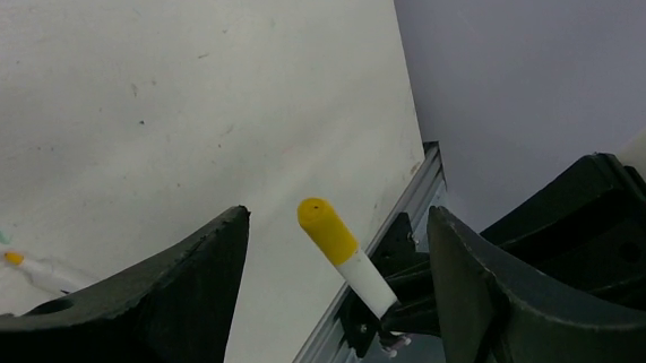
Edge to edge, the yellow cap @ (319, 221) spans 1.2 cm.
